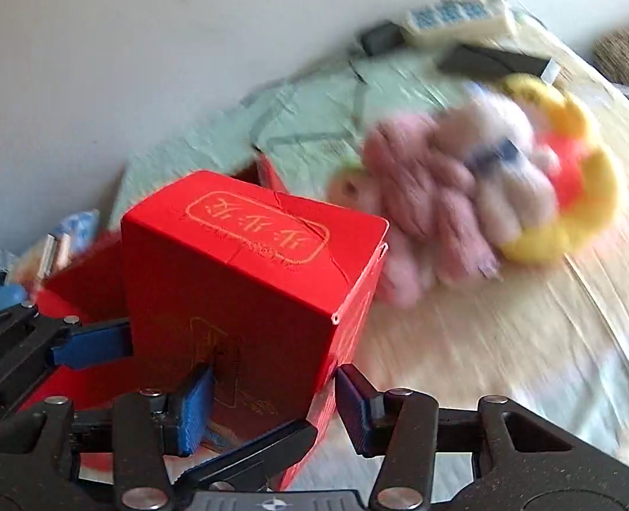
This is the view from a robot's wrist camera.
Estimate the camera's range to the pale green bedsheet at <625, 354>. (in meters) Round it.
0.26 m
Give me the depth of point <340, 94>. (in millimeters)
607 mm
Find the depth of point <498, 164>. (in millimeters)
297 mm
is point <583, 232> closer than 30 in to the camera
Yes
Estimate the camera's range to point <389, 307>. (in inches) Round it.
15 in
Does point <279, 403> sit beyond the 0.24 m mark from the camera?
No
